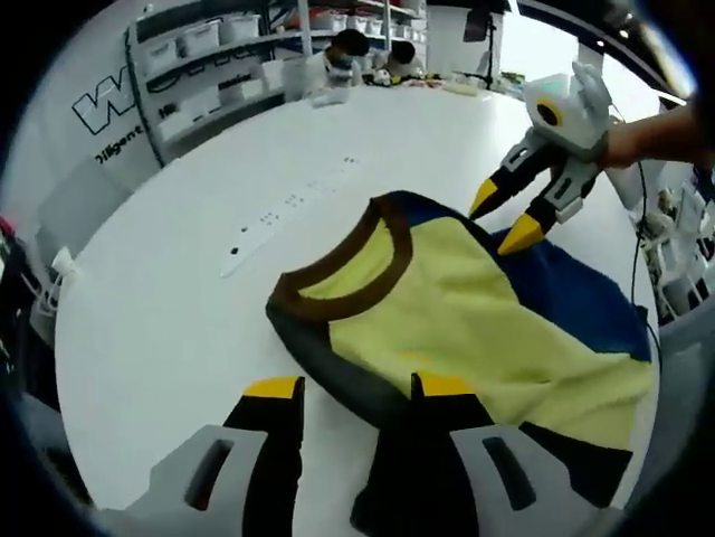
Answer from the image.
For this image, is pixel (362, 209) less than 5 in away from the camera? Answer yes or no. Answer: no
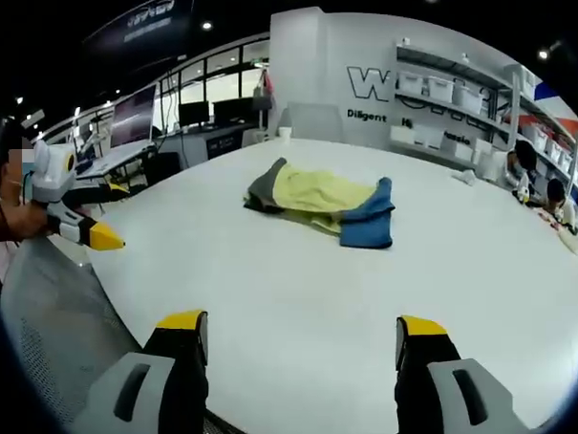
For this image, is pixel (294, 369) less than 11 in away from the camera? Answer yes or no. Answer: yes
